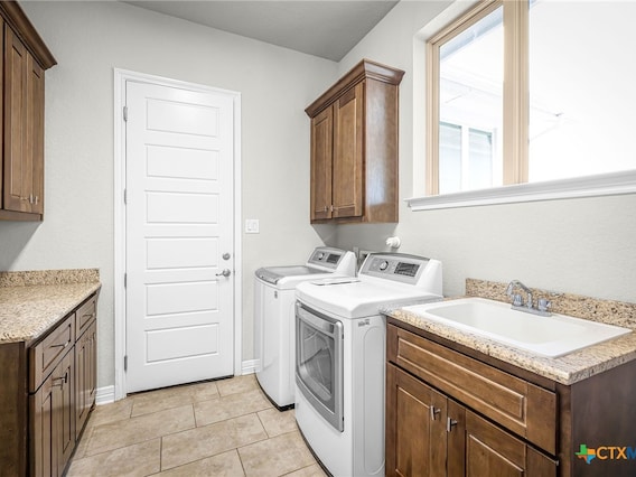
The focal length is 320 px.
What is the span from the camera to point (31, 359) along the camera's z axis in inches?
45.3

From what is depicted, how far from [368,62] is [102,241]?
7.61 feet

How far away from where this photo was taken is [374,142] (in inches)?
89.4

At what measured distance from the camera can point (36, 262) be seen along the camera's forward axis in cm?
215

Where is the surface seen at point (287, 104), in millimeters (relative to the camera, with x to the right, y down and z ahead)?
(-293, -1261, 2980)

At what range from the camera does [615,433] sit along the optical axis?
0.94 metres

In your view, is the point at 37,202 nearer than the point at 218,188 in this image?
Yes

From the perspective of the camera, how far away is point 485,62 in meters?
2.34

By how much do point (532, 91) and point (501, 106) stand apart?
184 millimetres

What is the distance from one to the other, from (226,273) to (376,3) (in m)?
2.42

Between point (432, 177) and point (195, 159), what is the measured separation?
1.88 meters

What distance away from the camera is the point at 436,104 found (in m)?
2.24

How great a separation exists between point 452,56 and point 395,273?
5.25ft

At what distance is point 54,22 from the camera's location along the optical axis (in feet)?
7.22

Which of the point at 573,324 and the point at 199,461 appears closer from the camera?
the point at 573,324

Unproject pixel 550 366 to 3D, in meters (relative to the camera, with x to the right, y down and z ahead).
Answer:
(0.61, 0.34, 0.85)

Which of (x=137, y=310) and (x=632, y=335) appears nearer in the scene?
(x=632, y=335)

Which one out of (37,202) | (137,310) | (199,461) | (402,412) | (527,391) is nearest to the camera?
(527,391)

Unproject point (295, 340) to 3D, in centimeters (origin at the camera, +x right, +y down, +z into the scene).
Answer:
(-16, 70, 216)

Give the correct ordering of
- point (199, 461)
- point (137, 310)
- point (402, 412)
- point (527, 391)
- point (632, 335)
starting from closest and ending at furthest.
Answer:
point (527, 391), point (632, 335), point (402, 412), point (199, 461), point (137, 310)

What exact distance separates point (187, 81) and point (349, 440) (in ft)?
9.13

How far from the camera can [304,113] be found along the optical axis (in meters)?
3.05

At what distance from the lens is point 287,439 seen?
6.32ft
